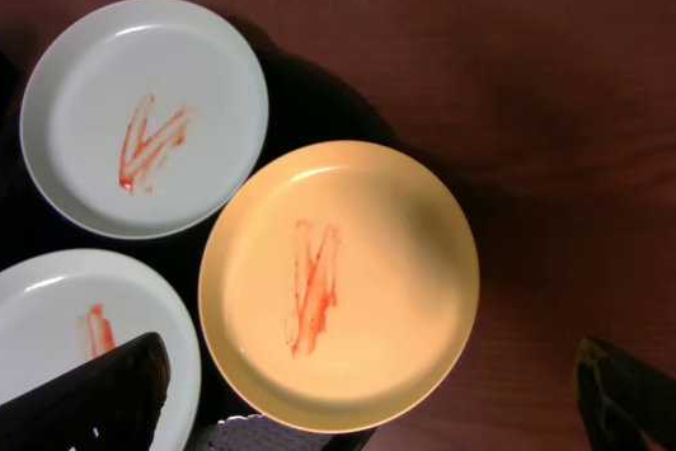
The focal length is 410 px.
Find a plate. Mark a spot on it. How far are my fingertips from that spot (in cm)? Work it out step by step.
Where the fingertips would meet: pixel (365, 371), depth ~ 9.5 cm
Plate: pixel (145, 112), depth ~ 31.5 cm
Forward = object depth - fingertip depth = 31.5 - 9.5 = 22.0 cm
Right of the fingertips ~ -16.9 cm
Down from the fingertips ~ -11.8 cm
Distance = sqrt(forward**2 + right**2 + down**2) = sqrt(22.0**2 + (-16.9)**2 + (-11.8)**2) = 30.1 cm
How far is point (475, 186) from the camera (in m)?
0.308
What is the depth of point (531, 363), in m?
0.274
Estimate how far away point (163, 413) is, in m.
0.270
